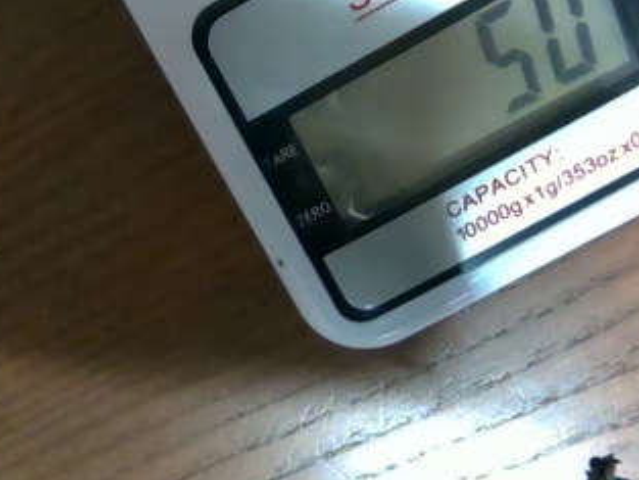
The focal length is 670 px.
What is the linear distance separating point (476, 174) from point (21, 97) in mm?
82

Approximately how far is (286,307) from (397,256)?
0.028 m

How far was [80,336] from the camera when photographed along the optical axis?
12.6cm

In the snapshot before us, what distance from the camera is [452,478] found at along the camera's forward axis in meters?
0.136

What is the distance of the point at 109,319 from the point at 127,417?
0.021 meters

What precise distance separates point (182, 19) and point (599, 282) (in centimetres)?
9.2

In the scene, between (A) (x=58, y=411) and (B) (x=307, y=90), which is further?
(A) (x=58, y=411)

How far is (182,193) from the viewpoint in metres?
0.124

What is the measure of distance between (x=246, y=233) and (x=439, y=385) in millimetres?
49

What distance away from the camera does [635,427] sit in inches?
5.42

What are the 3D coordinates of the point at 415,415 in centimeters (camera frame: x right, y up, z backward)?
(1.9, -3.5, -13.4)

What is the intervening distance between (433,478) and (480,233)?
5.6 cm

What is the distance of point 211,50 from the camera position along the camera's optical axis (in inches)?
3.91

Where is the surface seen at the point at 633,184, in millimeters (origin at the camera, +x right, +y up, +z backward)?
(51, 9, -114)

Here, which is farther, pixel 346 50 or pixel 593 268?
pixel 593 268

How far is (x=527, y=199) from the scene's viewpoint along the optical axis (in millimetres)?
112

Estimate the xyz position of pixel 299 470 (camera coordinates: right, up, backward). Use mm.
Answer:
(-4, -47, -134)

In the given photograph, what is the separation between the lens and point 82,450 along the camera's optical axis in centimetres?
12.9

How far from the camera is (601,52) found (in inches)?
4.25

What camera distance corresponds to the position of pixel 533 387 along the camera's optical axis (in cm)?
13.5

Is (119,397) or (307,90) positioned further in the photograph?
(119,397)
